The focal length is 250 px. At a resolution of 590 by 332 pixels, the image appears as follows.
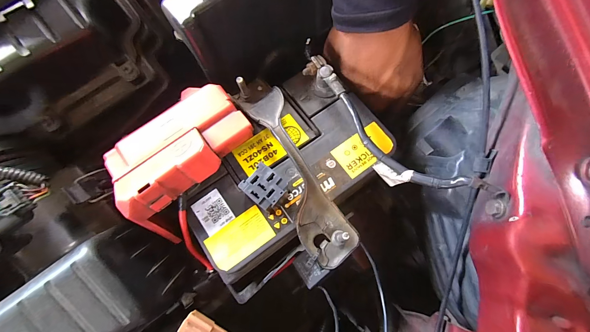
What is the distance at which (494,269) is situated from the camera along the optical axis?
0.541ft

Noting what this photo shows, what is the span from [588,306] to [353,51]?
0.230m

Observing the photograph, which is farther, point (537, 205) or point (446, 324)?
point (446, 324)

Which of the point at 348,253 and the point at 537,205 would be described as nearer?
the point at 537,205

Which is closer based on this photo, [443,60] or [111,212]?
[111,212]

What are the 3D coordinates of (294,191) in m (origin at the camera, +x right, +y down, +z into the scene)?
(0.000, 0.022, 0.213)

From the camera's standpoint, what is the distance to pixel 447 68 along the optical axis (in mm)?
371

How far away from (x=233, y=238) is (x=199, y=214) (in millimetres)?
36

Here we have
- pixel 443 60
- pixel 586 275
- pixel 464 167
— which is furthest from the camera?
pixel 443 60

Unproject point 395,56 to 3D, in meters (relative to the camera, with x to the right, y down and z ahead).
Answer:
(0.086, -0.094, 0.216)

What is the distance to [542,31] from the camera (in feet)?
0.467

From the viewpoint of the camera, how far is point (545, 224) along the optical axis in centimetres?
14.7

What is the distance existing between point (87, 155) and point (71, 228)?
2.58 inches

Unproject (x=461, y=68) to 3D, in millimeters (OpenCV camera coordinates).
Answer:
(241, -141, 365)

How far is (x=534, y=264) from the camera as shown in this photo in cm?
14.8

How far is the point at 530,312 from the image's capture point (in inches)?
5.83

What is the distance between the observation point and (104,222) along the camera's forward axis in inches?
8.94

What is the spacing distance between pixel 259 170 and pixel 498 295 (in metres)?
0.181

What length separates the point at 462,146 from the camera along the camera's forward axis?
8.23 inches

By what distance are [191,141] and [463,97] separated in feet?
0.803

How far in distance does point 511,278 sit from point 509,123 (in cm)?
10.1

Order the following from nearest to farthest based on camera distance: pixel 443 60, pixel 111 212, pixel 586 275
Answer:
1. pixel 586 275
2. pixel 111 212
3. pixel 443 60

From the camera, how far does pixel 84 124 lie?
22.6 centimetres
